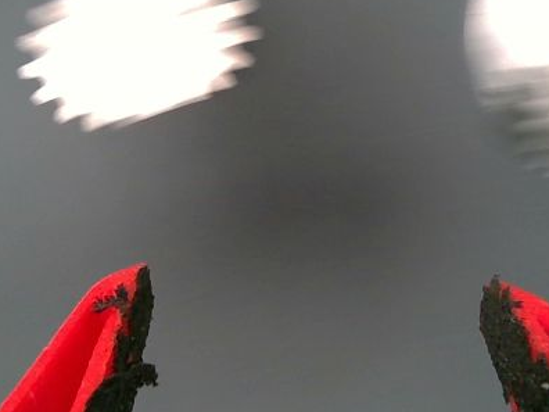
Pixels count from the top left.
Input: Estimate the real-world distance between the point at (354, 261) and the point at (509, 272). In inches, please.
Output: 3 inches.
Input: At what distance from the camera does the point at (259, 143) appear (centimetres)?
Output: 22 centimetres.
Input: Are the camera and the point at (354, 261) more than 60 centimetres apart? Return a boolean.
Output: False
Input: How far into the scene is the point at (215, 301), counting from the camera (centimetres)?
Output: 25 centimetres.
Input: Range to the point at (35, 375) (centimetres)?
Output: 7 centimetres.
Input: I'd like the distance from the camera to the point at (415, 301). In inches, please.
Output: 10 inches.
